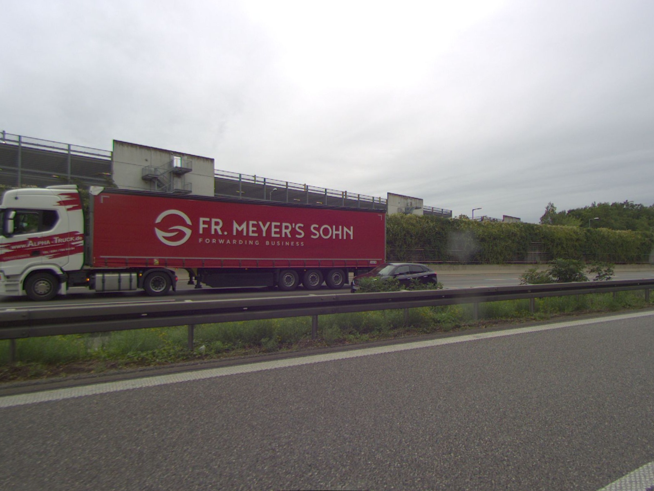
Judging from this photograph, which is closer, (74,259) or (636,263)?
(74,259)

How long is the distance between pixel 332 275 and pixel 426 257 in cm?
1819

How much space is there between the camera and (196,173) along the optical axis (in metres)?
57.8

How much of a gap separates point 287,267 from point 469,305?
11.3 metres

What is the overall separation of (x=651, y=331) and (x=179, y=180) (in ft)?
185

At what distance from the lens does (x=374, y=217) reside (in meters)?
21.3

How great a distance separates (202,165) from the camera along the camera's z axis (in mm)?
58571

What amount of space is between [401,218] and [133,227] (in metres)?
13.4

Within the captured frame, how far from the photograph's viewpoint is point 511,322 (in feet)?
27.2

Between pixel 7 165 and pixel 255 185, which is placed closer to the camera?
pixel 7 165

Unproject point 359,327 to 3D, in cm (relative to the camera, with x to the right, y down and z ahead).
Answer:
(60, 146, 747)

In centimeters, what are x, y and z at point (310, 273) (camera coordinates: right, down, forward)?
(-78, 130, 1935)

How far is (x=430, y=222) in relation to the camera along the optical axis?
3582 centimetres

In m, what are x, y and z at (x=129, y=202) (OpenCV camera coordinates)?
(-7.55, -1.57, 15.40)

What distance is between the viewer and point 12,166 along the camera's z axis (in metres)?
43.4

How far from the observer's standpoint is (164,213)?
1596 centimetres

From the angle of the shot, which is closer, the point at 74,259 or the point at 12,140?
the point at 74,259

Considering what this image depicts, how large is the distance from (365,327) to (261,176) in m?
61.0

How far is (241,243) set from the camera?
17.6 meters

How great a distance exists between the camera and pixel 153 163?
176 feet

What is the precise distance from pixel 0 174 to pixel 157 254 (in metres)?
40.6

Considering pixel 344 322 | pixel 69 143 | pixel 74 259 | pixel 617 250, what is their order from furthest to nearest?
pixel 617 250 > pixel 69 143 > pixel 74 259 > pixel 344 322

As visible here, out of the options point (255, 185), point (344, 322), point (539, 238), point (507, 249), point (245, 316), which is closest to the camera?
point (245, 316)
